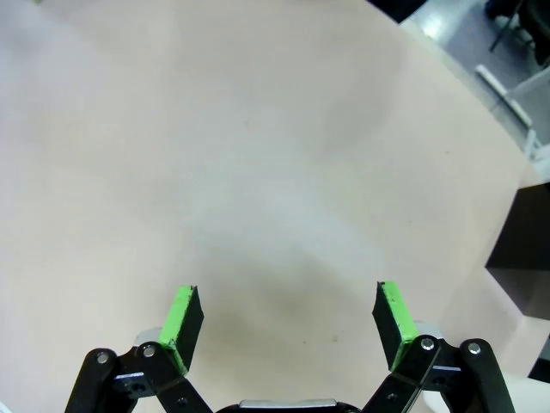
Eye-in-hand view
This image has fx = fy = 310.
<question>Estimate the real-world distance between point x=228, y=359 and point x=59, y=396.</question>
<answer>~18 cm</answer>
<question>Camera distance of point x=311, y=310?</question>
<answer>~25 cm</answer>
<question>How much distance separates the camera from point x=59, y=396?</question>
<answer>~21 cm</answer>
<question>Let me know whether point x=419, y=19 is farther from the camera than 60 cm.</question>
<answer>yes</answer>
